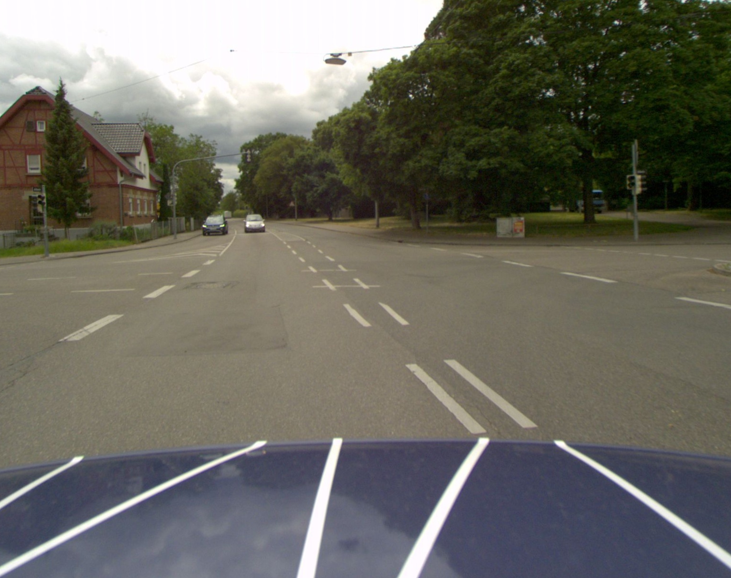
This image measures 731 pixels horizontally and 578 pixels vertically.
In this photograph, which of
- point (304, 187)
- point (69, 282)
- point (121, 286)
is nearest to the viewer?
point (121, 286)

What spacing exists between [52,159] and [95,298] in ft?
70.2

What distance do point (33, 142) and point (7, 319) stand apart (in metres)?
26.7

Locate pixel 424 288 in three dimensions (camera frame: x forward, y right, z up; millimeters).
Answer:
(9750, 1256, 48)

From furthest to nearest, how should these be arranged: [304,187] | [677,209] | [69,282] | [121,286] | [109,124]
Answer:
[304,187] > [677,209] > [109,124] > [69,282] > [121,286]

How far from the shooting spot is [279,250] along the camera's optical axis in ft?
65.6

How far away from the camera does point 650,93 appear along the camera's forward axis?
19.9 metres

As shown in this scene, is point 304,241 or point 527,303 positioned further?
point 304,241

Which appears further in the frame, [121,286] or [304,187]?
[304,187]

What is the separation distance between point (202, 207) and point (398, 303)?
53.2 meters

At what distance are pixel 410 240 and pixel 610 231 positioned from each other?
1053 centimetres

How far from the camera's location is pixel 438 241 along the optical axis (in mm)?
23448

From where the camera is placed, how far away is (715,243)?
1917 cm

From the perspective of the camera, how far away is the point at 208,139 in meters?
46.5

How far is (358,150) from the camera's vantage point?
26.1 m

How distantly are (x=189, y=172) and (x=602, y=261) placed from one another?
154 feet

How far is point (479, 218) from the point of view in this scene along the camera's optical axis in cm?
3596

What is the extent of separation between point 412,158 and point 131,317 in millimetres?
19823

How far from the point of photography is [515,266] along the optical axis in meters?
13.5

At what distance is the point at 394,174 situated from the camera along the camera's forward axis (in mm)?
25549

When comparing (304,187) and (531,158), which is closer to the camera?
(531,158)

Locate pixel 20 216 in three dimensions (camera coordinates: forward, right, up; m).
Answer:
(27.32, -23.33, 4.86)

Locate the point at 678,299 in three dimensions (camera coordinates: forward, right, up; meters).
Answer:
(8.57, 5.80, -0.14)
